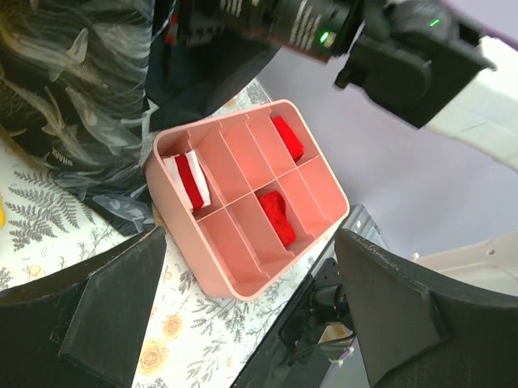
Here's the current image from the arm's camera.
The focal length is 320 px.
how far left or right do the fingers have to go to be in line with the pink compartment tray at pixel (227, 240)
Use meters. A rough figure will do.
Close to 0.03 m to the left.
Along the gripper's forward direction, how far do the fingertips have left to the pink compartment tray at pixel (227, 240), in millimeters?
Roughly 157 mm.
